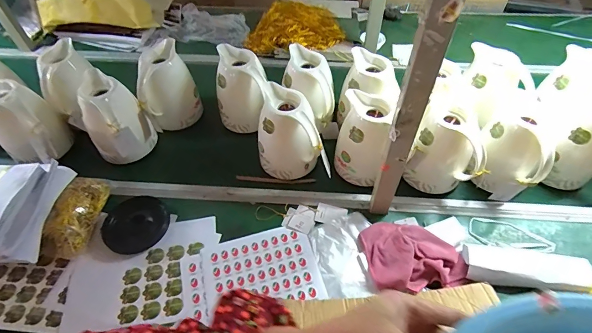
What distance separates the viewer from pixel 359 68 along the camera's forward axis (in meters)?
0.90

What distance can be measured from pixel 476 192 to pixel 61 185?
964 millimetres

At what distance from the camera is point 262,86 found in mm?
856

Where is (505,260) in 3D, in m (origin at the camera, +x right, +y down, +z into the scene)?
(0.442, 0.198, 0.738)

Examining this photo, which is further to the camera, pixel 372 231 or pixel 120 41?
pixel 120 41

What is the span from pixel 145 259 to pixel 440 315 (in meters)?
0.64

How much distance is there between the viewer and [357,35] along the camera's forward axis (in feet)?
4.37

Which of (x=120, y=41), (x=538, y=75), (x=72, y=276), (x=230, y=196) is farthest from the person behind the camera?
(x=120, y=41)

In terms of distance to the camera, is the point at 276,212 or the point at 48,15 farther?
the point at 48,15

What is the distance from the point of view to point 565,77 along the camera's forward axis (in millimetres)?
904

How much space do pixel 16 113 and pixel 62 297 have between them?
1.395 ft

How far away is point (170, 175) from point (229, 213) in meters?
0.29

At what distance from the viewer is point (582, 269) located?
0.74m

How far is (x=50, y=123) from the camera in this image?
2.781ft

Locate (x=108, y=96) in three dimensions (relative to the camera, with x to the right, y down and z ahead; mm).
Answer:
(-423, -158, 787)

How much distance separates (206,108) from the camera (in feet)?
3.38

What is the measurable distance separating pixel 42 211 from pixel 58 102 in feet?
0.95

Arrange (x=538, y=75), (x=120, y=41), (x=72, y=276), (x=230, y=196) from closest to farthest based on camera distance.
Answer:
(x=72, y=276) → (x=230, y=196) → (x=538, y=75) → (x=120, y=41)

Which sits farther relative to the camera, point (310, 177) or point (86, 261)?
point (310, 177)

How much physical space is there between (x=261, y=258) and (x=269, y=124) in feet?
0.98

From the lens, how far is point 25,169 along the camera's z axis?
2.346ft

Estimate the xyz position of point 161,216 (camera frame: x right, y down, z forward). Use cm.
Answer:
(-31.1, 11.5, 81.0)

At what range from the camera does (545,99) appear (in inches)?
36.34
